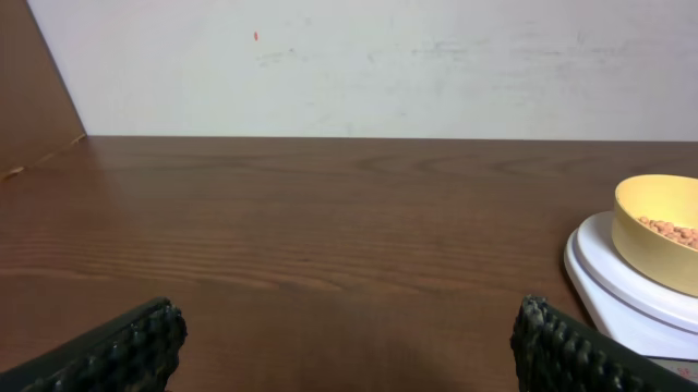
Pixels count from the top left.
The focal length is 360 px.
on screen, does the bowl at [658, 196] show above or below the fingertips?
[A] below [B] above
B
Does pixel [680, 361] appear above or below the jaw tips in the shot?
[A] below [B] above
A
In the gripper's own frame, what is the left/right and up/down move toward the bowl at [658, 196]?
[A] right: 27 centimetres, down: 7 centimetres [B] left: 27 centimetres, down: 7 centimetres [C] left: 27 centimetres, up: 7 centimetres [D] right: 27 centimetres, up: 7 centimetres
A
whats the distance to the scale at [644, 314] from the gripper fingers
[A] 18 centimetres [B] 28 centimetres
B
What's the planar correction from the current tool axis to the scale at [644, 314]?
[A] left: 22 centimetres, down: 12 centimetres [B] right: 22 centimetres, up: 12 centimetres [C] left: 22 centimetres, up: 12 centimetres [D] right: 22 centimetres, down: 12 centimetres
D
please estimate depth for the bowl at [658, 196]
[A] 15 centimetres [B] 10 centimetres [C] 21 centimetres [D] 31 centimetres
D
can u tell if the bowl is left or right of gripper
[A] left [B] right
B
